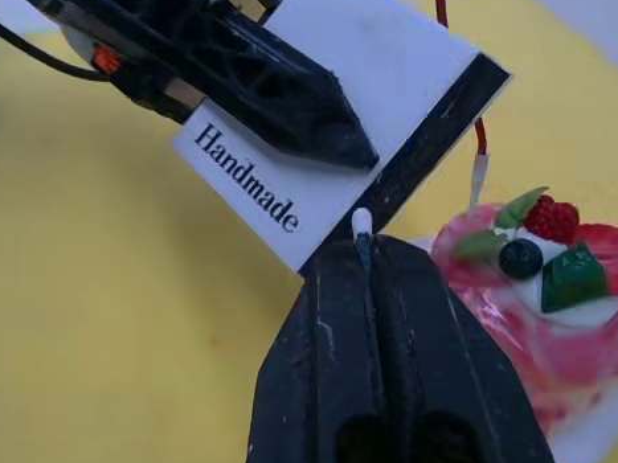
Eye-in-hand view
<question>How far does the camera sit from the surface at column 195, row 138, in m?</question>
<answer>Depth: 0.171 metres.</answer>
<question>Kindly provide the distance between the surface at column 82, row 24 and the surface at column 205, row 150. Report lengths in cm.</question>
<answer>About 5.9 centimetres.</answer>
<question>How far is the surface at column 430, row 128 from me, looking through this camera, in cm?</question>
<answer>I'd estimate 14.5 centimetres.</answer>
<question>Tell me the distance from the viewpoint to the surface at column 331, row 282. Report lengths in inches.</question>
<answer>Around 3.0 inches.</answer>
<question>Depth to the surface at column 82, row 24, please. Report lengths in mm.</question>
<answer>It's about 168 millimetres away.</answer>
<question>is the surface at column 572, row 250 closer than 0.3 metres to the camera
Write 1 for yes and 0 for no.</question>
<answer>1</answer>
